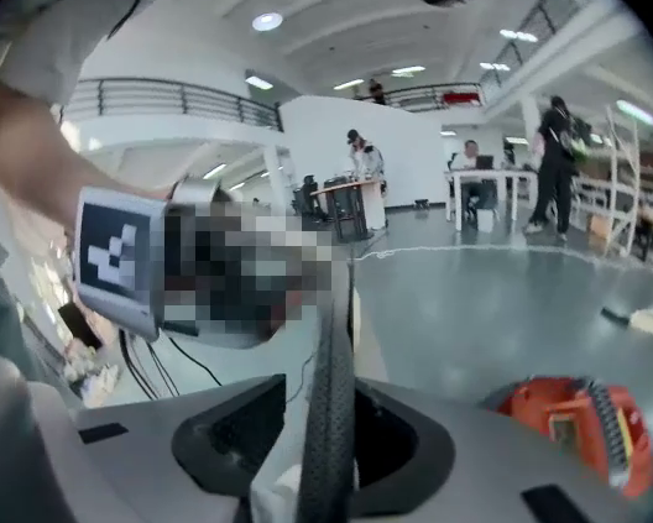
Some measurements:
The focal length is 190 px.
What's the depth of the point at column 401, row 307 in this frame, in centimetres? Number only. 105.3
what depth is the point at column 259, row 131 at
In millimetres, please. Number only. 4205
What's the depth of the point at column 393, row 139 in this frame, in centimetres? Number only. 407.6
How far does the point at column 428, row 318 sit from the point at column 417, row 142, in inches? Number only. 182.2
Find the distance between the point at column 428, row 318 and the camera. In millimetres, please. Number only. 910
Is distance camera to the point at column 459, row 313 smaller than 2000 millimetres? Yes.
